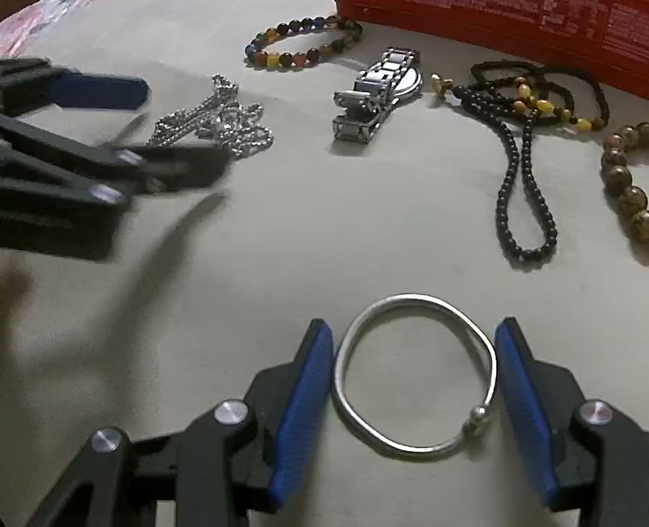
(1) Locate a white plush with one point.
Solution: The camera can't see the white plush from here.
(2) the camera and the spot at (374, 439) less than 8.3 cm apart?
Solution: No.
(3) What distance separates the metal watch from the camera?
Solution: 18.3 cm.
